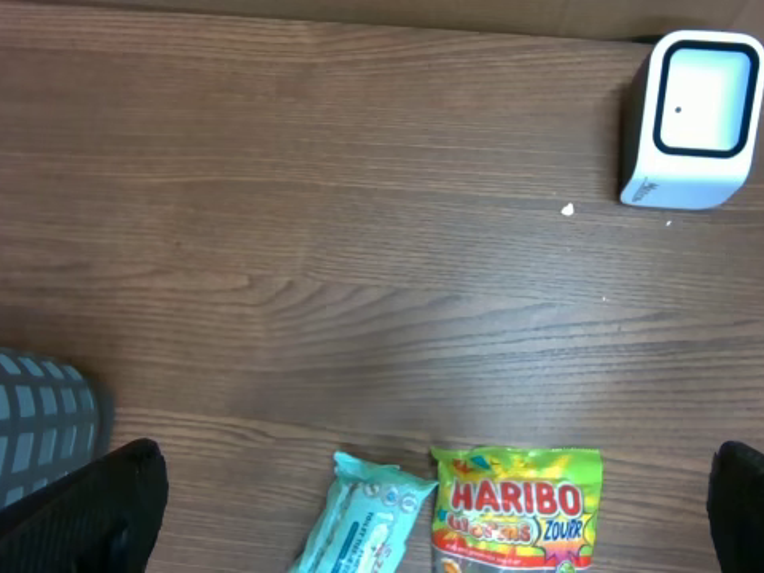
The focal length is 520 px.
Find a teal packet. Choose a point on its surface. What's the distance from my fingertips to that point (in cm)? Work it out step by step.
Where the fingertips would meet: pixel (425, 470), depth ≈ 9.5 cm
Teal packet: pixel (355, 543), depth ≈ 38.8 cm
Forward = object depth − fingertip depth = 38.8 − 9.5 = 29.3 cm
Right of the fingertips ≈ -5.5 cm
Down from the fingertips ≈ 16.0 cm
Total distance = √(forward² + right² + down²) = √(29.3² + (-5.5)² + 16.0²) = 33.8 cm
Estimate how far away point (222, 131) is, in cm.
48.3
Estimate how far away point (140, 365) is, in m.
0.449
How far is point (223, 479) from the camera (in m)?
0.433
